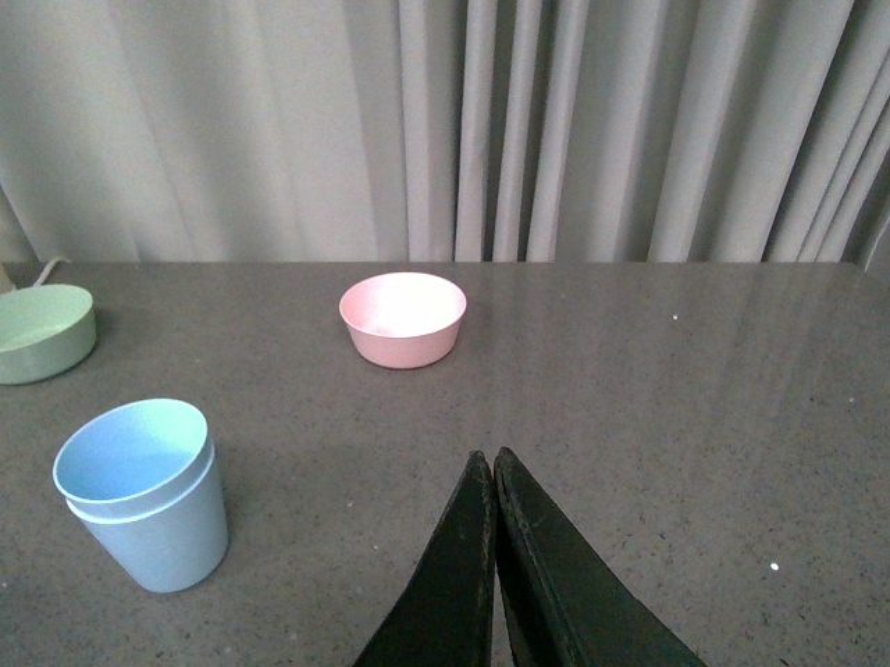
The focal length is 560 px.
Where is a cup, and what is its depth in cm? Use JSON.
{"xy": [136, 473], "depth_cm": 33.4}
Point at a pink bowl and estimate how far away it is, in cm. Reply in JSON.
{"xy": [403, 318], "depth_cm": 58.1}
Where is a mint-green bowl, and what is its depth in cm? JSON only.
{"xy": [47, 320], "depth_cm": 55.9}
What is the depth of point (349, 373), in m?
0.508
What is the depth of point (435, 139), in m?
0.611
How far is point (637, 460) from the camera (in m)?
0.415
